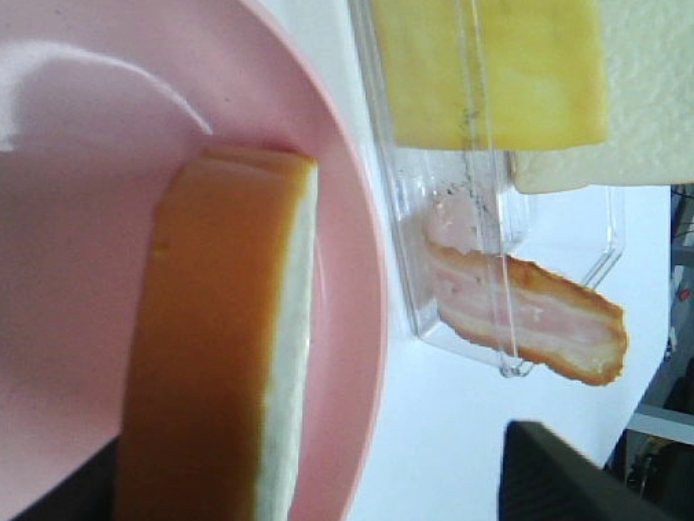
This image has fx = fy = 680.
**Question:** In this shot, which object is closer to the gripper's fingertips, the bread slice seen at x=212, y=419 or the plate seen at x=50, y=113?
**Answer:** the bread slice

**Question:** in this photo, which way does the cheese seen at x=542, y=96 have to slide to end up at the plate seen at x=50, y=113: right or left?
**Answer:** left

**Question:** With the bread slice seen at x=212, y=419 as the fixed target, is the cheese seen at x=542, y=96 moved down or up in the image?
**Answer:** down

**Question:** In comparison to the bread slice seen at x=212, y=419, how is the cheese seen at x=542, y=96 placed relative to the camera: closer or farther?
**Answer:** farther

